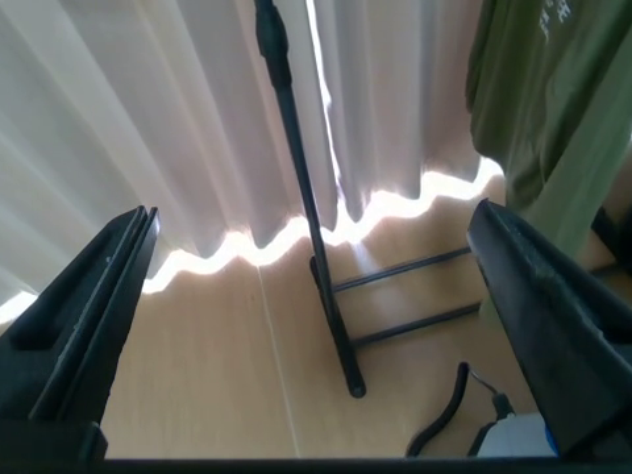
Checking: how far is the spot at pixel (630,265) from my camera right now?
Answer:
109.3 centimeters from the camera.
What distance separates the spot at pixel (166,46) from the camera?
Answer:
Close to 76.4 centimeters.
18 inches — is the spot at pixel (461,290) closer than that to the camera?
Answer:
no
